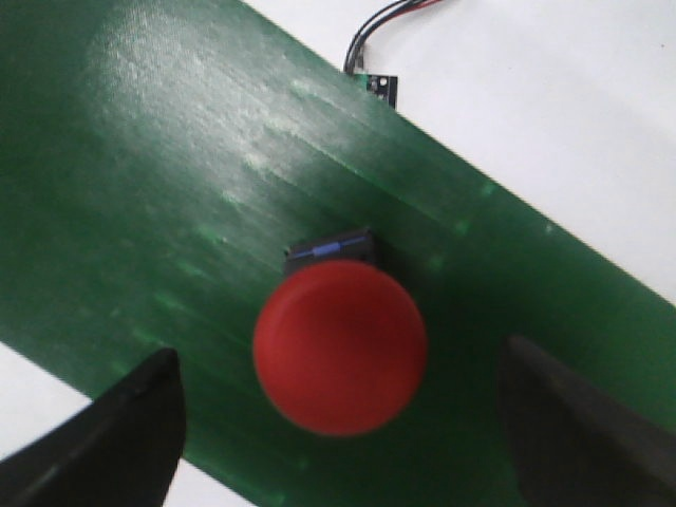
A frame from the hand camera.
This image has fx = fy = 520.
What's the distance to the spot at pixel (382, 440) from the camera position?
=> roughly 0.192 m
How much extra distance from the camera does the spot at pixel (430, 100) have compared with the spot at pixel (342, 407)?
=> roughly 0.133 m
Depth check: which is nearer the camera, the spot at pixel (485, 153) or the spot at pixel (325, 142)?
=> the spot at pixel (325, 142)
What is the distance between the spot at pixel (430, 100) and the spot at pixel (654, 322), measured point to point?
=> roughly 0.132 m
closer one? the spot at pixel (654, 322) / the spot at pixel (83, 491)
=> the spot at pixel (83, 491)
